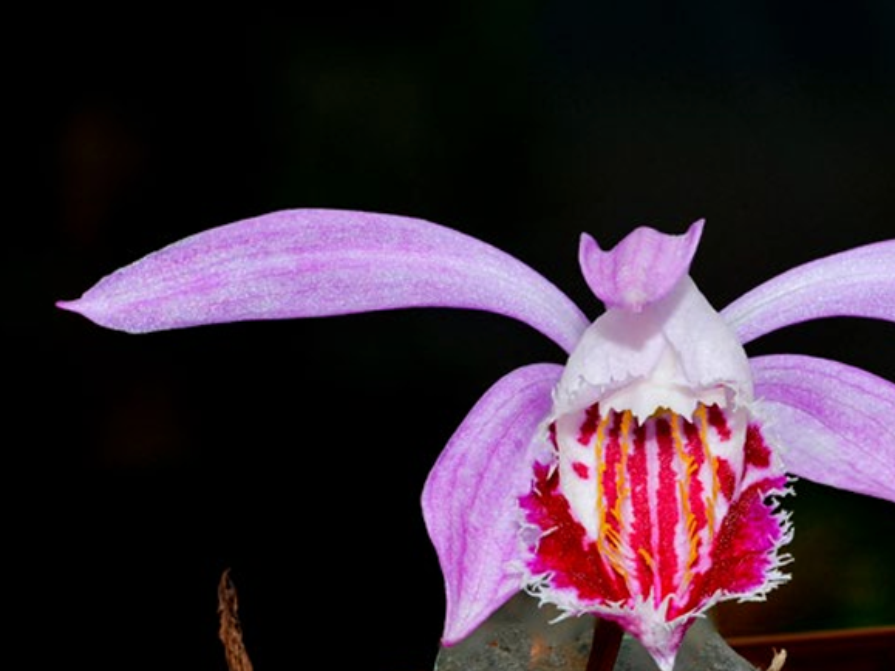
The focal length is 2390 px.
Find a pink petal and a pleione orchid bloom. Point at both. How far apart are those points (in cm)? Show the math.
Pink petal: at (325, 274), depth: about 15.8 cm
Pleione orchid bloom: at (654, 385), depth: about 15.5 cm
Gap in the image plane: about 2.3 cm
Depth gap = 15.8 - 15.5 = 0.3 cm
Distance = sqrt(gap in the image plane^2 + depth gap^2) = sqrt(2.3^2 + 0.3^2) = 2.3 cm
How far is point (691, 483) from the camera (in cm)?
15.5
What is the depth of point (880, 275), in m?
0.162
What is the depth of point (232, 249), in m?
0.157
